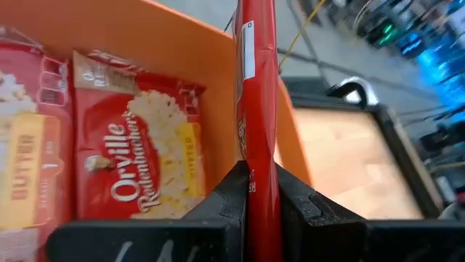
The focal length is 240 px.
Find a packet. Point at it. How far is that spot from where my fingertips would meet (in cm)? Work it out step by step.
Where the fingertips would meet: at (256, 174), depth: about 11.0 cm
Packet: at (141, 180), depth: about 15.4 cm
Ahead = object depth - fingertip depth = 15.4 - 11.0 = 4.4 cm
Right of the fingertips: about -7.1 cm
Down from the fingertips: about 1.2 cm
Total distance = sqrt(ahead^2 + right^2 + down^2) = sqrt(4.4^2 + (-7.1)^2 + 1.2^2) = 8.4 cm
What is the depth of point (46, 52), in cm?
14.3
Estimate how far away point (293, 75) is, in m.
2.183
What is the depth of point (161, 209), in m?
0.156
